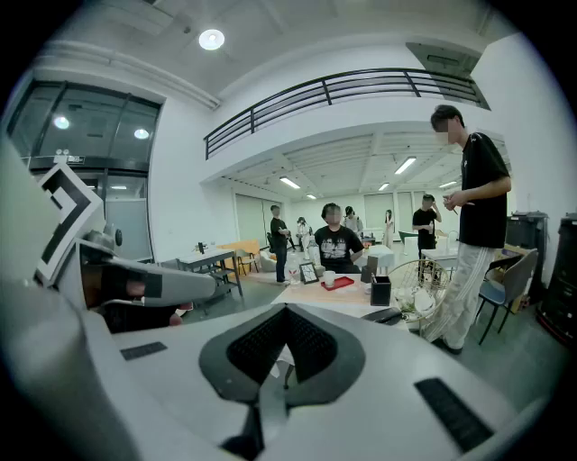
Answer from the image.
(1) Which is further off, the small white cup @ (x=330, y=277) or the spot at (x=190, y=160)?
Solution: spot at (x=190, y=160)
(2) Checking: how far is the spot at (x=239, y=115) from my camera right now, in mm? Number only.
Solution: 2320
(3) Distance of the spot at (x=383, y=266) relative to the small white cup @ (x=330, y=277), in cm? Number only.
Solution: 190.1
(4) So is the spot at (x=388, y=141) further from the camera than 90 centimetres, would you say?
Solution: Yes
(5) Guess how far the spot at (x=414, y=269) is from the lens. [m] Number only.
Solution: 2.404
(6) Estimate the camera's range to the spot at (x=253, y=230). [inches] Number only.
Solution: 179.7
